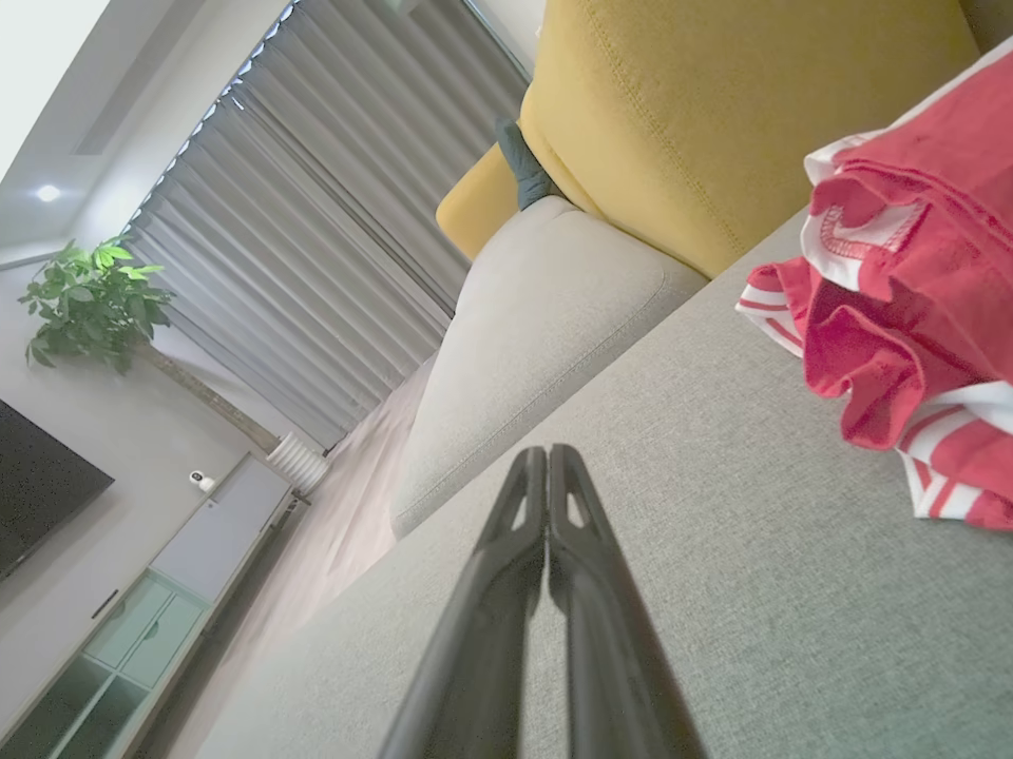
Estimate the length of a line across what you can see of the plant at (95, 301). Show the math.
Real size ≈ 64.9 cm
Endpoints: (90, 355), (101, 244)
Size in pixels = √((101 - 90)² + (355 - 244)²) = 112 px
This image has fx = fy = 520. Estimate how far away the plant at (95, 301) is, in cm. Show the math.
Depth = focal length × real size / size in pixels = 520 × 64.9 / 112 = 301.3 cm
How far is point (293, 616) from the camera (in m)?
1.915
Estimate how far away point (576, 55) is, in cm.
50.8
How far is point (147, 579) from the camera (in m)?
2.177
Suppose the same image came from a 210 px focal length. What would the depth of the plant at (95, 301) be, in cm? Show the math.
Depth = focal length × real size / size in pixels = 210 × 64.9 / 112 = 121.7 cm
